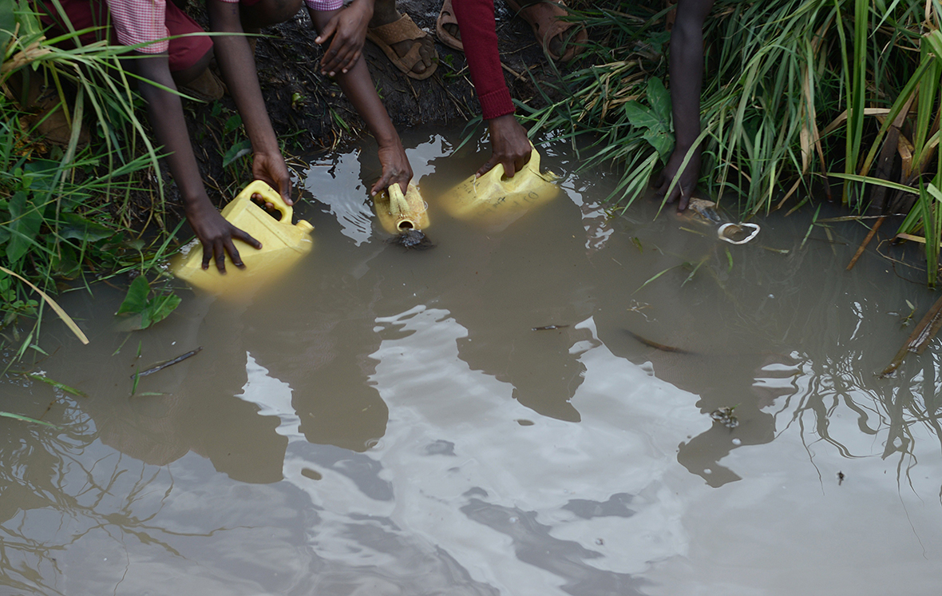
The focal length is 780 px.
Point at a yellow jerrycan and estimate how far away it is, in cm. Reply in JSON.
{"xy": [254, 260], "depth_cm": 150.7}
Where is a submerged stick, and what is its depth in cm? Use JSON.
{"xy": [167, 363], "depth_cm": 133.6}
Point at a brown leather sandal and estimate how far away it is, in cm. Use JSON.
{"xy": [397, 37], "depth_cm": 191.5}
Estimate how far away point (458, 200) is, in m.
1.710
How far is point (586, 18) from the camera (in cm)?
196.6
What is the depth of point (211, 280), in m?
1.470
